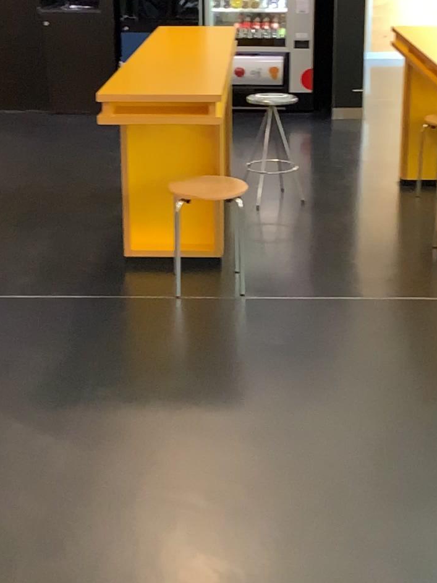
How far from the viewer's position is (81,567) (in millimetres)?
2576

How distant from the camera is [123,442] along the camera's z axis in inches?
124

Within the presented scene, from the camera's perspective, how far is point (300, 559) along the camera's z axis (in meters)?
2.60

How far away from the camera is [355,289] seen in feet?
14.2

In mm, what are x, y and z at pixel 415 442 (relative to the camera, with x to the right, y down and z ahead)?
(615, 467, 3136)

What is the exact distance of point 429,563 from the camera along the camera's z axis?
8.47ft

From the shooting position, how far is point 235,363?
3.67 meters

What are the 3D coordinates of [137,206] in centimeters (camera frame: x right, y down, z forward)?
(-38, -40, 460)

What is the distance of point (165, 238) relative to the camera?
465cm

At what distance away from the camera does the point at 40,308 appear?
13.6 feet

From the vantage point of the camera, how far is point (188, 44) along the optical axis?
160 inches

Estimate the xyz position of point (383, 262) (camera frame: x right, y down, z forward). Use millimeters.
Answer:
(776, -138, 4640)
